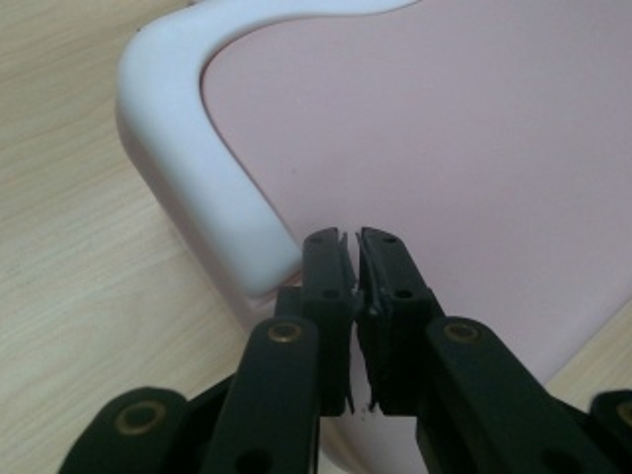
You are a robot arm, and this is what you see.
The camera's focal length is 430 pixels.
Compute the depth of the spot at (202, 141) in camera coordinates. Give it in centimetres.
11.7 centimetres.
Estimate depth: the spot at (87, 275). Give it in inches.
9.4 inches.
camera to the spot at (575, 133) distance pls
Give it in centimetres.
15.6 centimetres.
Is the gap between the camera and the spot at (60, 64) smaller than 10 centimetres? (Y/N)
N.
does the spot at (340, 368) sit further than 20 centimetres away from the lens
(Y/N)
N.
